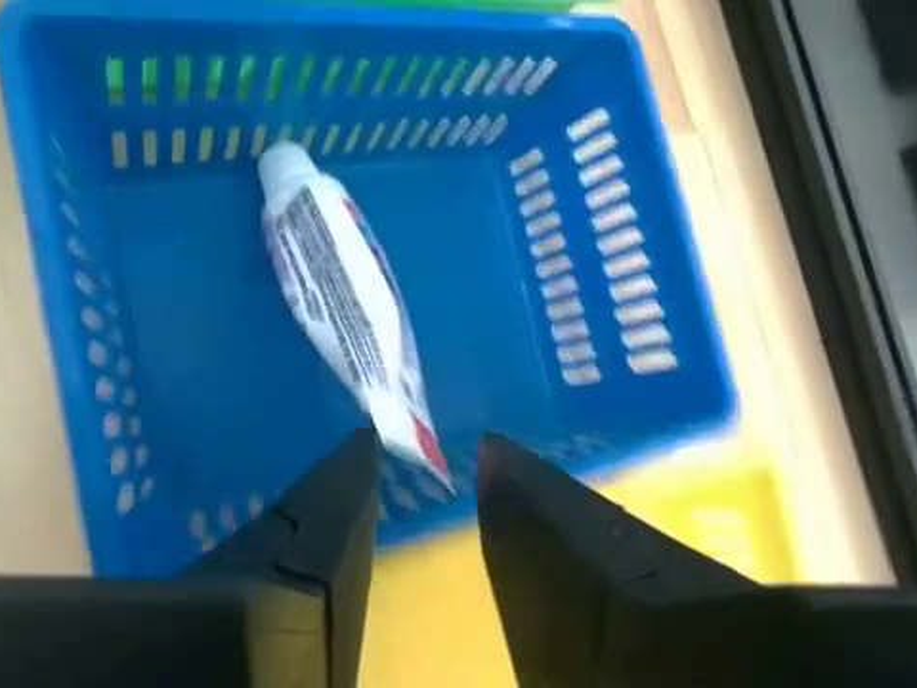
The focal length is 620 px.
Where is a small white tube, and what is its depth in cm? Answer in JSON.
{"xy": [339, 297], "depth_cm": 14.6}
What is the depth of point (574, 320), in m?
0.195
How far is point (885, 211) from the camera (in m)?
0.276
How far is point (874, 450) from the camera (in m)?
0.257
